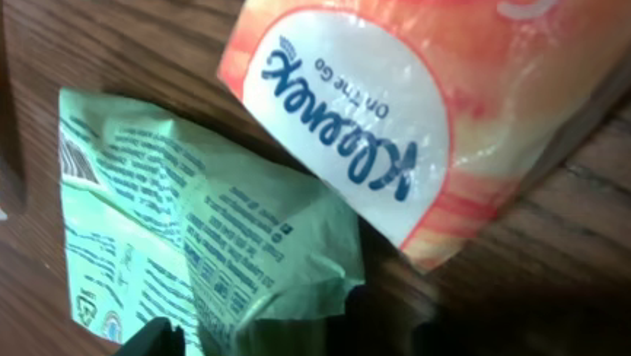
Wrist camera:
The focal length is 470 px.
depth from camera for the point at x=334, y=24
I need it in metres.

0.066 m.

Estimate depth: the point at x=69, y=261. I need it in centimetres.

14.4 cm.

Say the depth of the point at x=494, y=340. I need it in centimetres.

9.1 cm.

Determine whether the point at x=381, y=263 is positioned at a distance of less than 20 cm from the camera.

Yes.

